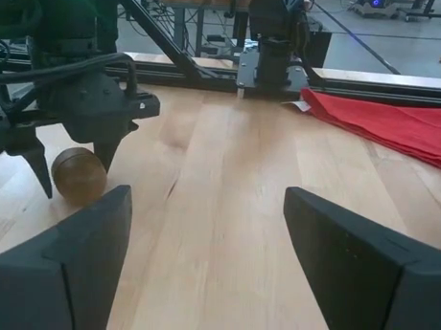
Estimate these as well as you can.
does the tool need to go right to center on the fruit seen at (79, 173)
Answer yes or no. no
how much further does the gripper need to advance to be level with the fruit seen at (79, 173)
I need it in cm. 17.9
